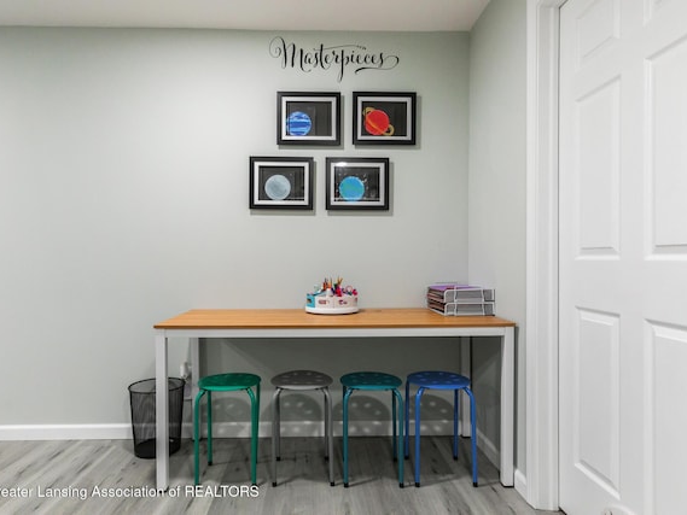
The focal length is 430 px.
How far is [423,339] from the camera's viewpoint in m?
2.58

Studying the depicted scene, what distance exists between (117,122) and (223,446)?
1.94m

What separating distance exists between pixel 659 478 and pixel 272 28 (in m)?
2.67

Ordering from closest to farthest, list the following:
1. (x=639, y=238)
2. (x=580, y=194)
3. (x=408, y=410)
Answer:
(x=639, y=238)
(x=580, y=194)
(x=408, y=410)

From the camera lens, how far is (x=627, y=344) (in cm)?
143

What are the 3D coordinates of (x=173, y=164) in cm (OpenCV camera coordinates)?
(-99, -54, 250)

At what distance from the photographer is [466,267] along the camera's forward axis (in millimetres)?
2606

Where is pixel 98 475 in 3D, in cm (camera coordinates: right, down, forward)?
(-118, 105, 207)

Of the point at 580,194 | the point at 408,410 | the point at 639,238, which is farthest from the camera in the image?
the point at 408,410

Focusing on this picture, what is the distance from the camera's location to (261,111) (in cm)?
253

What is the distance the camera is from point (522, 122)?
194 cm

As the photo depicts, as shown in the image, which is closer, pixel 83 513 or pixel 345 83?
pixel 83 513

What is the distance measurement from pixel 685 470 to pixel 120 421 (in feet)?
8.53

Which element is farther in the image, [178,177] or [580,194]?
[178,177]

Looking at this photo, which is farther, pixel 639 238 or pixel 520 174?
pixel 520 174

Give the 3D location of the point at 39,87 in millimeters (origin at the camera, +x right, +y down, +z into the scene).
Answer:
(-1746, -977, 2450)

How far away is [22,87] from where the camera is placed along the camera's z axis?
2444 mm

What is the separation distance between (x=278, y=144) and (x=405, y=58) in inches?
35.5

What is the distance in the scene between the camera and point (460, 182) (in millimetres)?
2596

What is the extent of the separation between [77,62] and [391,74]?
181 cm

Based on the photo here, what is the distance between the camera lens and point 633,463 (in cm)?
141

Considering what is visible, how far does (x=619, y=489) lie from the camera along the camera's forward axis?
1.47 metres

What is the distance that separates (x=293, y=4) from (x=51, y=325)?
2.24 metres
